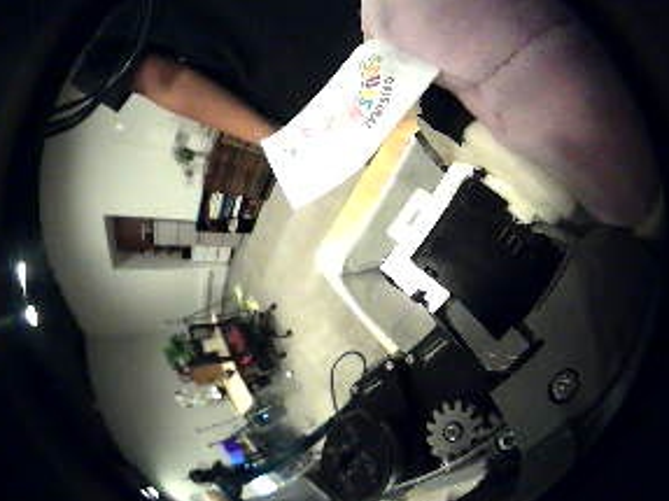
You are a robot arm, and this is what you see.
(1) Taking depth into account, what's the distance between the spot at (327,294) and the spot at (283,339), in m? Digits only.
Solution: 1.04
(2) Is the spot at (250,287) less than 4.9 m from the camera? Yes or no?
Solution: Yes.
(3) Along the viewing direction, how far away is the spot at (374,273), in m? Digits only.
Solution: 0.32
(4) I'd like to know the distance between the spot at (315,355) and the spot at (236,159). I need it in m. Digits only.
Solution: 2.20
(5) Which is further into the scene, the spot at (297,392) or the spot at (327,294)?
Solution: spot at (297,392)
